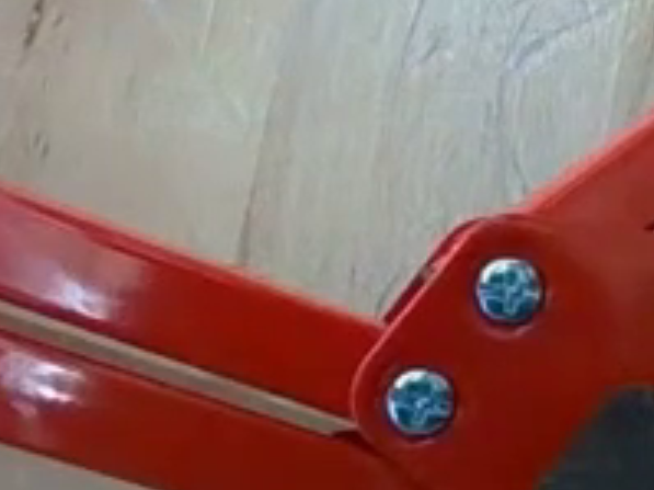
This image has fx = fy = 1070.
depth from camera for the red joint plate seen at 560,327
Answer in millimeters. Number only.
102
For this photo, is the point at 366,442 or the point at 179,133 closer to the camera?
point at 366,442
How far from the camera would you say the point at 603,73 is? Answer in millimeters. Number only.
137
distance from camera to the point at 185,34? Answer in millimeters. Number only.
144
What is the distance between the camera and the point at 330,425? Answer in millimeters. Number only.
108
